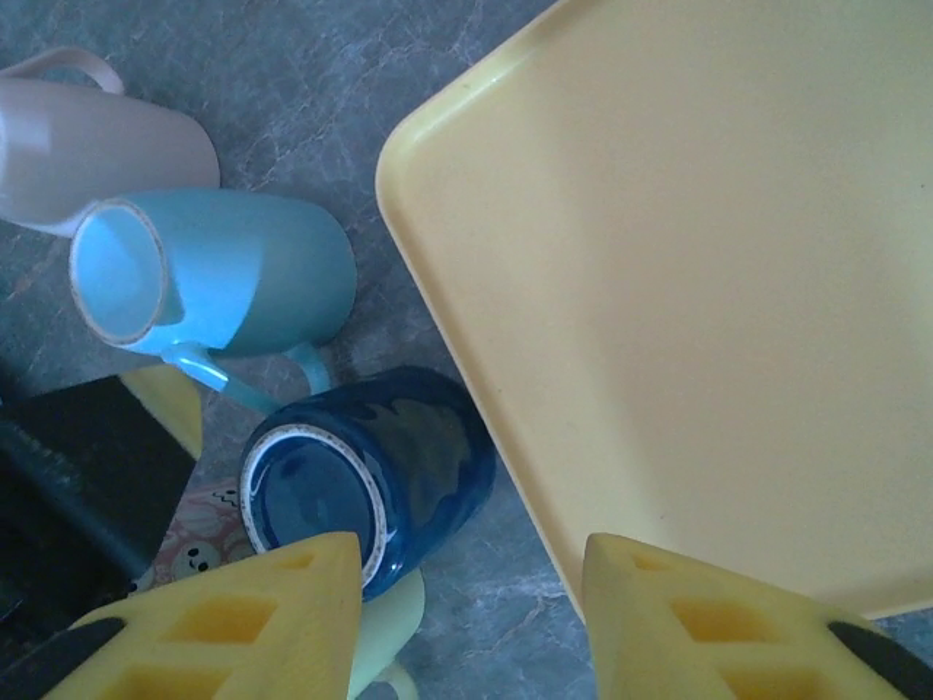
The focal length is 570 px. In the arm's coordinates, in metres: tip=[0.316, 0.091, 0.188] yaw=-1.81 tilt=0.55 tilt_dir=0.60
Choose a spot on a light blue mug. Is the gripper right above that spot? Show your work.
Light blue mug: pixel (190, 277)
Spot straight below the gripper: (638, 392)
Offset right in the picture ≈ -0.152 m
Offset up in the picture ≈ 0.048 m
Picture right, in the arm's axes = (cos(yaw), sin(yaw)) = (cos(-1.81), sin(-1.81)) = (-0.237, -0.972)
Picture up, in the arm's axes = (-sin(yaw), cos(yaw)) = (0.972, -0.237)
Move = offset right × picture right + offset up × picture up = -0.152 × (-0.237, -0.972) + 0.048 × (0.972, -0.237) = (0.083, 0.136) m
New position = tip + move = (0.316, 0.091) + (0.083, 0.136) = (0.399, 0.227) m
Distance to move = √(0.083² + 0.136²) = 0.159 m
Lined up (within 0.02 m)? 0.159 ≥ 0.02, so no
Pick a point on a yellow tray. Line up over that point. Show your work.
Yellow tray: pixel (659, 218)
Spot straight below the gripper: (638, 392)
Offset right in the picture ≈ 0.008 m
Offset up in the picture ≈ 0.074 m
Picture right, in the arm's axes = (cos(yaw), sin(yaw)) = (cos(-1.81), sin(-1.81)) = (-0.237, -0.972)
Picture up, in the arm's axes = (-sin(yaw), cos(yaw)) = (0.972, -0.237)
Move = offset right × picture right + offset up × picture up = 0.008 × (-0.237, -0.972) + 0.074 × (0.972, -0.237) = (0.070, -0.025) m
New position = tip + move = (0.316, 0.091) + (0.070, -0.025) = (0.386, 0.066) m
Distance to move = √(0.070² + (-0.025)²) = 0.074 m
Lined up already (within 0.02 m)? 0.074 ≥ 0.02, so no
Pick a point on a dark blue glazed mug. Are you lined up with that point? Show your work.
Dark blue glazed mug: pixel (384, 458)
Spot straight below the gripper: (638, 392)
Offset right in the picture ≈ -0.077 m
Offset up in the picture ≈ -0.018 m
Picture right, in the arm's axes = (cos(yaw), sin(yaw)) = (cos(-1.81), sin(-1.81)) = (-0.237, -0.972)
Picture up, in the arm's axes = (-sin(yaw), cos(yaw)) = (0.972, -0.237)
Move = offset right × picture right + offset up × picture up = -0.077 × (-0.237, -0.972) + (-0.018) × (0.972, -0.237) = (0.001, 0.079) m
New position = tip + move = (0.316, 0.091) + (0.001, 0.079) = (0.317, 0.170) m
Distance to move = √(0.001² + 0.079²) = 0.079 m
Lined up (within 0.02 m)? 0.079 ≥ 0.02, so no
